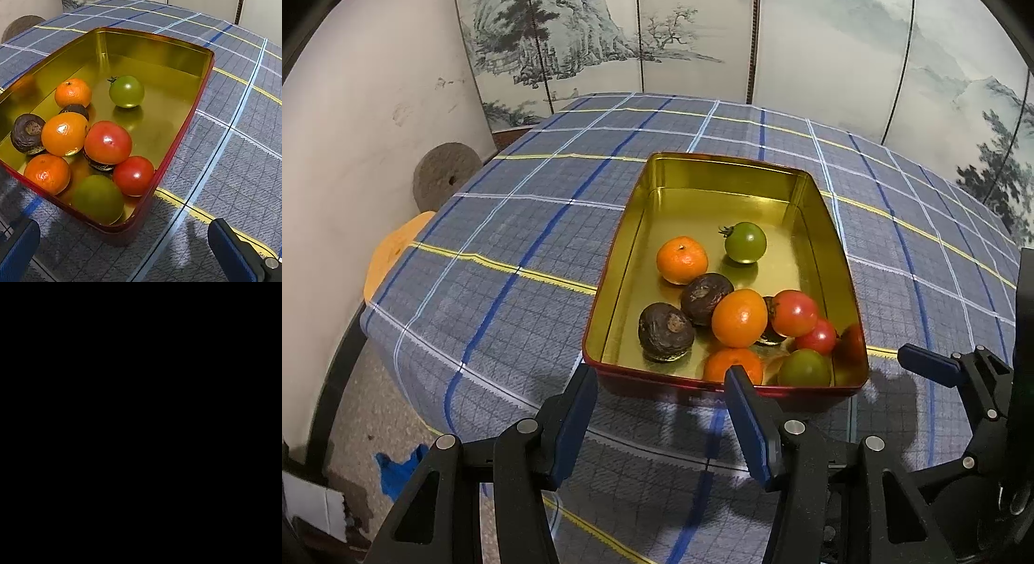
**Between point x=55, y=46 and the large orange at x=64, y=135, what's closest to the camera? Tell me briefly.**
Closer: the large orange at x=64, y=135

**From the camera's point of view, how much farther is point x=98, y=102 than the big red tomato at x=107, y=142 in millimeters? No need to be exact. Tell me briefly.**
My estimate is 92 millimeters.

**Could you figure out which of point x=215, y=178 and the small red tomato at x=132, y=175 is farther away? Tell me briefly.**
The farther one is point x=215, y=178.

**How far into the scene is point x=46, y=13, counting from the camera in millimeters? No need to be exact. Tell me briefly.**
1371 millimeters from the camera.

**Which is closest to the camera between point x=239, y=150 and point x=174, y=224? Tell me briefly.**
Point x=174, y=224 is closest.

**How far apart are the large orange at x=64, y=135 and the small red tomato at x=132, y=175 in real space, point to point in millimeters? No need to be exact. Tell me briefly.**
I get 59 millimeters.

